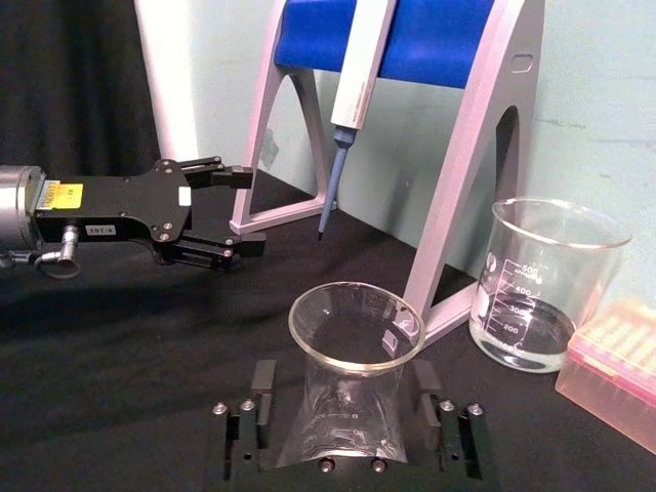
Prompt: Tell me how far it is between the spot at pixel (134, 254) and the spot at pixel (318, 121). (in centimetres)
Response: approx. 28.2 cm

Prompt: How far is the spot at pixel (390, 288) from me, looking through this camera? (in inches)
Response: approx. 16.8 in

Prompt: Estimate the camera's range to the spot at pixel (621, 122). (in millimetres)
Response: approx. 307 mm

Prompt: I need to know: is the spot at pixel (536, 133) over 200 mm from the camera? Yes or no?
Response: yes

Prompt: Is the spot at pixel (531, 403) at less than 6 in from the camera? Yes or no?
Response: no

